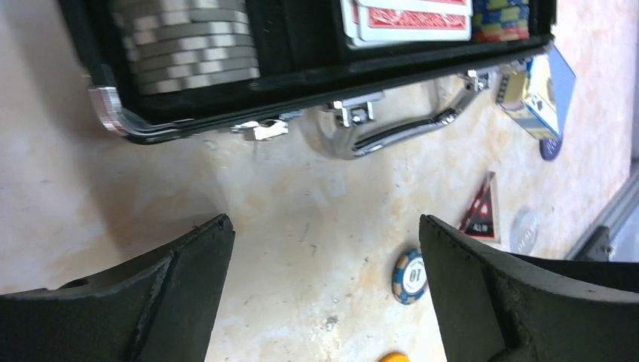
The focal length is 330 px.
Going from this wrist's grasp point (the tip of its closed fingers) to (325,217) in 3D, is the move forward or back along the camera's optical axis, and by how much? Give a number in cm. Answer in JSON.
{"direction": "forward", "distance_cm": 3.8}

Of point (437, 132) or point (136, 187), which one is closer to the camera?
point (136, 187)

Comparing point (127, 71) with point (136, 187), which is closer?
point (127, 71)

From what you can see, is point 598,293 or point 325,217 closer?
point 598,293

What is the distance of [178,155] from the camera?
0.138 m

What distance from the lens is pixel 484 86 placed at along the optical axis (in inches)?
8.08

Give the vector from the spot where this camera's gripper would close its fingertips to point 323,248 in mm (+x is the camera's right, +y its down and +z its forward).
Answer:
(-1, 20, 40)

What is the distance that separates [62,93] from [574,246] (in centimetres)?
54.5

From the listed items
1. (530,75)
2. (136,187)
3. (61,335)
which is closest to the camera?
(61,335)

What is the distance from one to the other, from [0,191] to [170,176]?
2.07 inches

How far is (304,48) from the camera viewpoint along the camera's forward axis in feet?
0.475

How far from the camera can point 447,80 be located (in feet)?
0.765

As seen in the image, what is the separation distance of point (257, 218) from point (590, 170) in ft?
1.539

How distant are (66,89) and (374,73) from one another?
12.0 cm

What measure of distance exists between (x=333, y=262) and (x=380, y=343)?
3.24 inches

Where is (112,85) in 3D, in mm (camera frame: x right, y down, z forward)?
(-62, -28, 94)

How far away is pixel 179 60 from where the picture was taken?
93 millimetres

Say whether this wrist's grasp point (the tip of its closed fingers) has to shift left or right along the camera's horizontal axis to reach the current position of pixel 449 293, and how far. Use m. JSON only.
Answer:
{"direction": "right", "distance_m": 0.043}

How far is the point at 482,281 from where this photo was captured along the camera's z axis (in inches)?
3.49

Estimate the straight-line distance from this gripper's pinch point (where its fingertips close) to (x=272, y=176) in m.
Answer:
0.038

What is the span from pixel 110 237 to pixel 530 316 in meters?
0.142

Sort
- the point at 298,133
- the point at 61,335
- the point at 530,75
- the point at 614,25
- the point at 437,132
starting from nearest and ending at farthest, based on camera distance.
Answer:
the point at 61,335 → the point at 298,133 → the point at 437,132 → the point at 530,75 → the point at 614,25

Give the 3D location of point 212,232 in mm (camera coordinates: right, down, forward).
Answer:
(-42, 19, 122)

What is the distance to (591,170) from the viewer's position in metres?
0.429

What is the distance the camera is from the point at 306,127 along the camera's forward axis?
6.78 inches

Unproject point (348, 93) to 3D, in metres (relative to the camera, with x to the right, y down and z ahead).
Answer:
(0.010, -0.038, 0.141)

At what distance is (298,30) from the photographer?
0.469 ft
